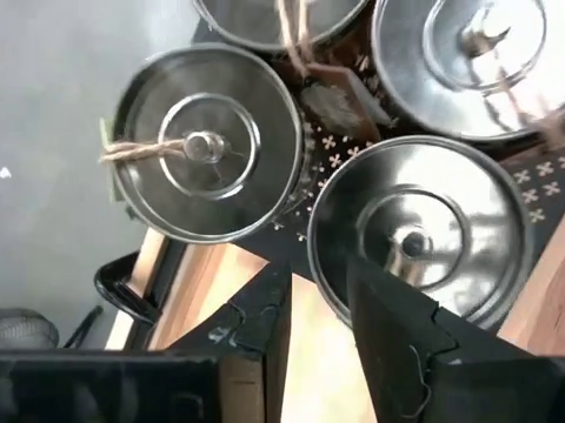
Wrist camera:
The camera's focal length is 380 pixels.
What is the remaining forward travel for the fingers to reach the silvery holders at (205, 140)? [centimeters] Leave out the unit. 4.6
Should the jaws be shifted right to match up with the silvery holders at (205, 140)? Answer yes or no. No.
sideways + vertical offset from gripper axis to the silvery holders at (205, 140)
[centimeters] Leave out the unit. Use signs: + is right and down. -4.0, -3.3
